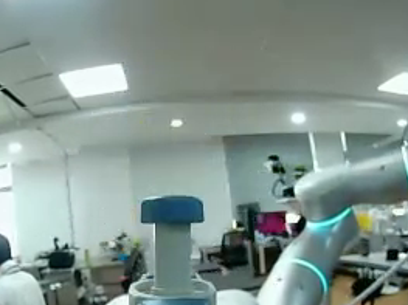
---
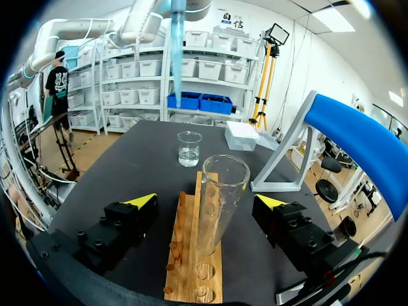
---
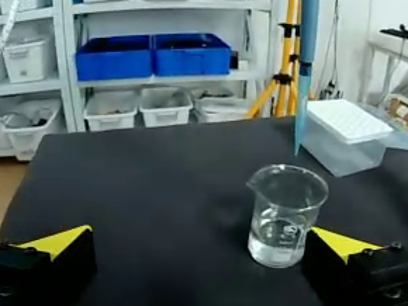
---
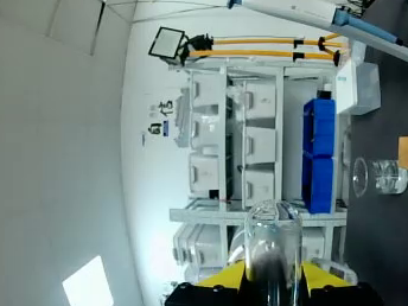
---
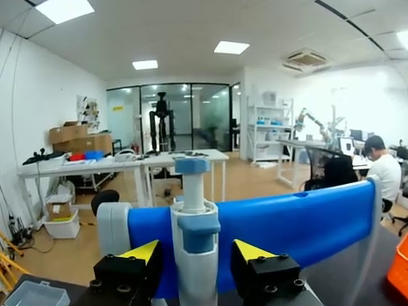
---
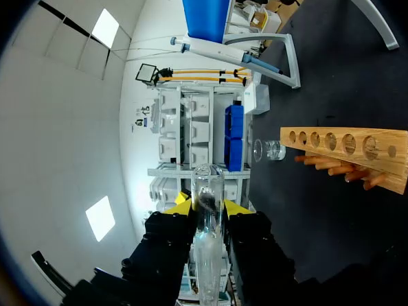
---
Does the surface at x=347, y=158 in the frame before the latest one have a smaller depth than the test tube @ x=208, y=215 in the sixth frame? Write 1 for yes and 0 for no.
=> 0
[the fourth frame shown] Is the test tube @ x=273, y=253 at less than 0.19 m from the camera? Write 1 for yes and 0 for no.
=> 1
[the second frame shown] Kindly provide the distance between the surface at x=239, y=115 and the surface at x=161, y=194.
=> 1.7 m
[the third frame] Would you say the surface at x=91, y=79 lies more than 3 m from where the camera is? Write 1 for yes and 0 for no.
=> 0
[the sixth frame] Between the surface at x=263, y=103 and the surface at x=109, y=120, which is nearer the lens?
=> the surface at x=263, y=103
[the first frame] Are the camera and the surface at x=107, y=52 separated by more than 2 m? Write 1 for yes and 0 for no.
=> 1
